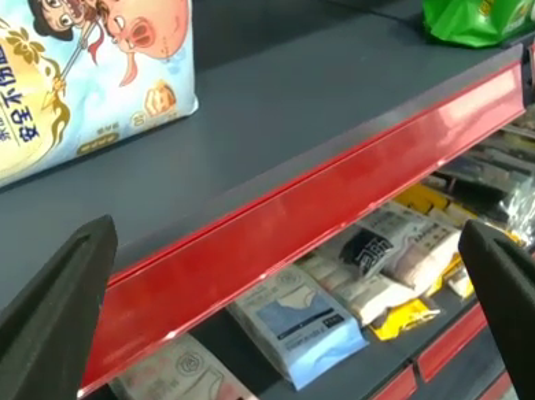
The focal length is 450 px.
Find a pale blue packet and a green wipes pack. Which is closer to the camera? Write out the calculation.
Pale blue packet: pixel (302, 328), depth ≈ 60.5 cm
Green wipes pack: pixel (472, 22), depth ≈ 33.1 cm
Comparison: 33.1 < 60.5
Answer: green wipes pack
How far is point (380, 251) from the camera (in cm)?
64.9
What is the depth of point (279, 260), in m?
0.237
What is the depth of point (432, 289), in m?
0.674
